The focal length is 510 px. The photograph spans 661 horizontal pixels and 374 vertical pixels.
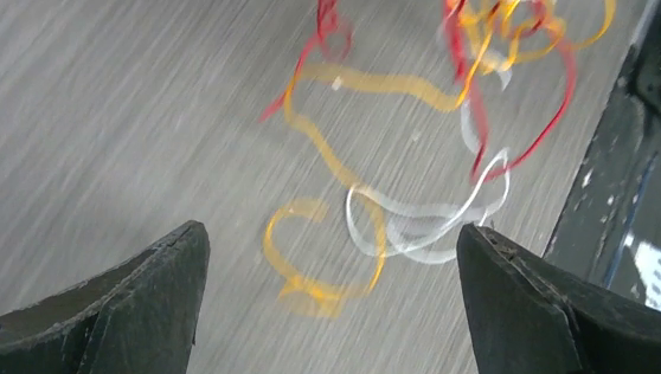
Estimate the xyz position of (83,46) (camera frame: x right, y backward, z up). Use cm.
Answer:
(-12.7, -26.4, 7.2)

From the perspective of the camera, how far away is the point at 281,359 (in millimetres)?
286

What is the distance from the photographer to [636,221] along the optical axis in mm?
394

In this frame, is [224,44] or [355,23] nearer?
[224,44]

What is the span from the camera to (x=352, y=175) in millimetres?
312

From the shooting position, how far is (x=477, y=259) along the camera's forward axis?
0.417 feet

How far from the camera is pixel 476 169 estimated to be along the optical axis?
346mm

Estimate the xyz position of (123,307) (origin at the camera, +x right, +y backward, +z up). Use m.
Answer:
(-0.036, -0.091, -0.021)

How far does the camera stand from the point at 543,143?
1.216ft

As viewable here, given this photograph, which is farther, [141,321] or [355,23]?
[355,23]

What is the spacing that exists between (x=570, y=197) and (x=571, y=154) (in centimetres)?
3.3

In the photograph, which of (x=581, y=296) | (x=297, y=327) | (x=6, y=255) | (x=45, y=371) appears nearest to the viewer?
(x=45, y=371)

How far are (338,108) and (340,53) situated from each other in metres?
0.035

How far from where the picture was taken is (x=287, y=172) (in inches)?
11.71

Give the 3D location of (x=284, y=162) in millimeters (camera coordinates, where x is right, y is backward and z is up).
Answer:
(-26, -297, 14)

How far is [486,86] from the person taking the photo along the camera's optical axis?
357mm

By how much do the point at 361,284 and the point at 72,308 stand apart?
0.233 meters

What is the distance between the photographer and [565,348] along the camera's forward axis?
80 millimetres

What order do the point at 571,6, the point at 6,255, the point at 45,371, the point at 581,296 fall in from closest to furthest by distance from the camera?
the point at 45,371 < the point at 581,296 < the point at 6,255 < the point at 571,6

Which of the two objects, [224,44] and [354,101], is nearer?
[224,44]

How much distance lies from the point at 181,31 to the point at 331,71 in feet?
0.293

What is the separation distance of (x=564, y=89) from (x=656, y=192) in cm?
12.0

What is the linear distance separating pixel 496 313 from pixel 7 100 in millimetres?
246
